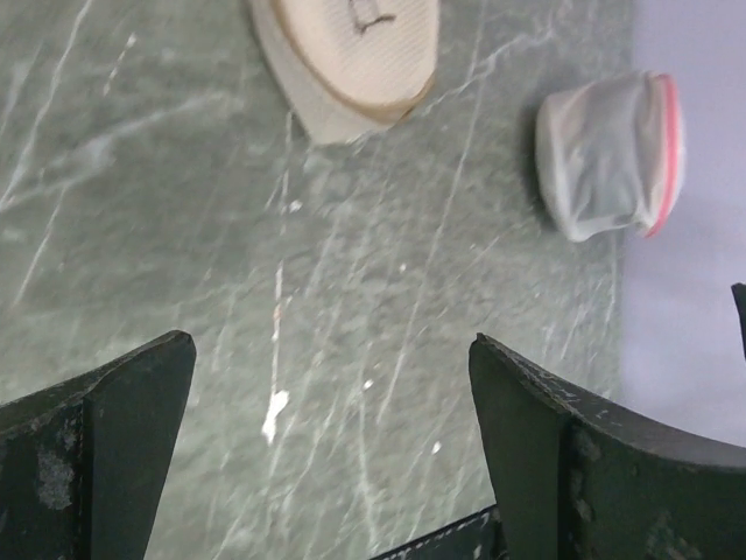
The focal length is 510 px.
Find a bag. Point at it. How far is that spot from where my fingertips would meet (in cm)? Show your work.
Where the fingertips would meet: at (328, 342), depth ≈ 14.9 cm
Bag: at (610, 125), depth ≈ 44.8 cm
Ahead = object depth - fingertip depth = 44.8 - 14.9 = 29.9 cm
Right of the fingertips ≈ 24.0 cm
Down from the fingertips ≈ -15.9 cm
Distance = √(ahead² + right² + down²) = √(29.9² + 24.0² + (-15.9)²) = 41.5 cm
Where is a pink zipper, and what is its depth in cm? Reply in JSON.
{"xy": [671, 111], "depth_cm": 42.9}
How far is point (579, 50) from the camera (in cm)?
61.4
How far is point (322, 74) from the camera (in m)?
0.30
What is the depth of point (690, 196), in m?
0.71
